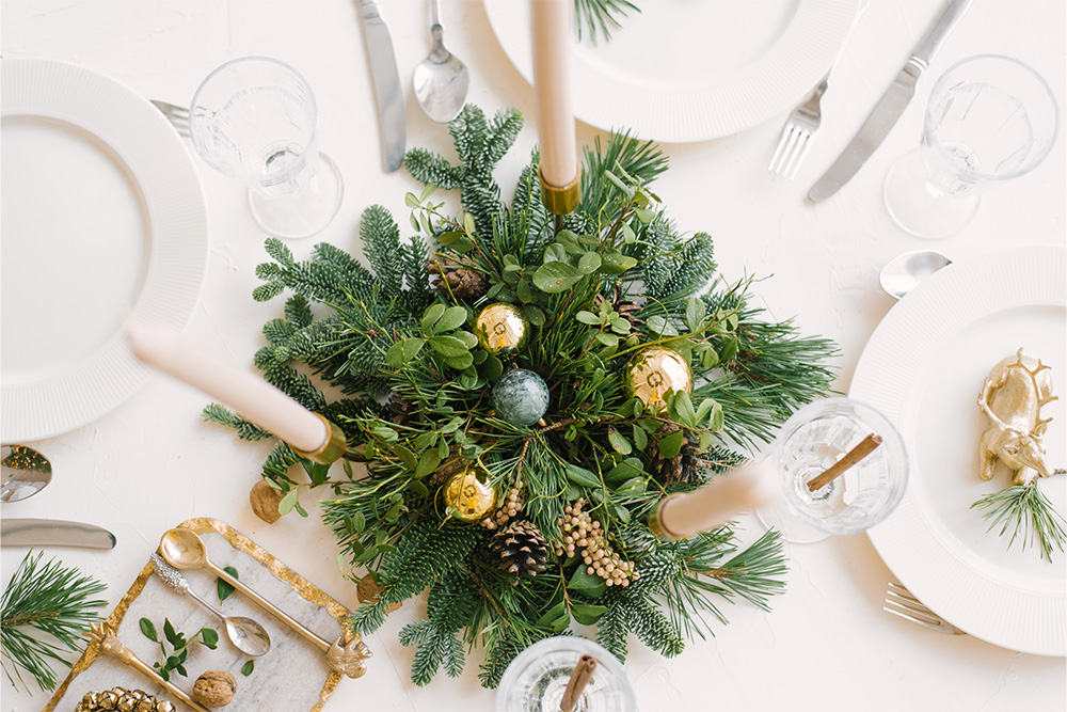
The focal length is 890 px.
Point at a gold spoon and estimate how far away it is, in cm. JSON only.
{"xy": [197, 557], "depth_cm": 64.5}
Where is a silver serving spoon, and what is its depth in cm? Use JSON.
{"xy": [235, 625], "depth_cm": 63.8}
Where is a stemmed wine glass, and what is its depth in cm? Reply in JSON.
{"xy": [972, 142], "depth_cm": 68.0}
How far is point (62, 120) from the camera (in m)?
0.657
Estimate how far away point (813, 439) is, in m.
0.592
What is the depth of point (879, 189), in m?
0.686
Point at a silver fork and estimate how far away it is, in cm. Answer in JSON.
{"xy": [798, 135], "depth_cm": 67.9}
